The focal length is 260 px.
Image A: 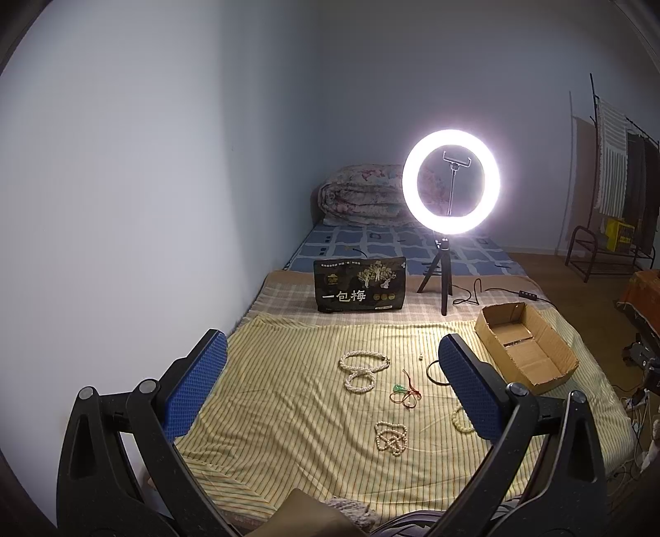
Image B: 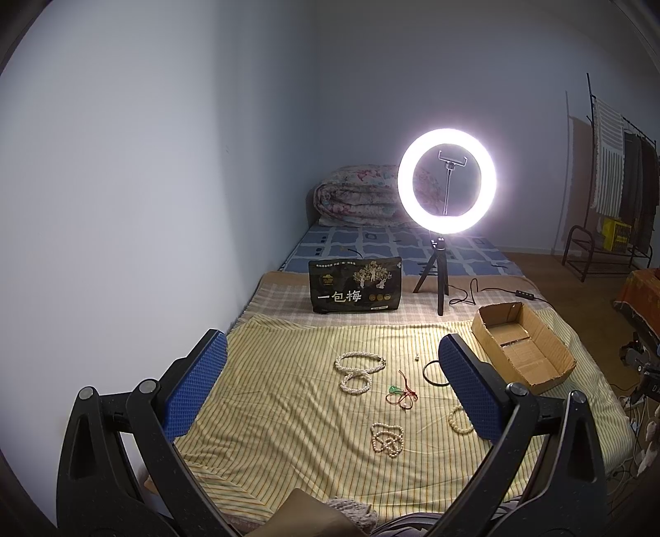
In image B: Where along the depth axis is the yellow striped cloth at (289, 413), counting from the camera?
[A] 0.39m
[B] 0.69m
A
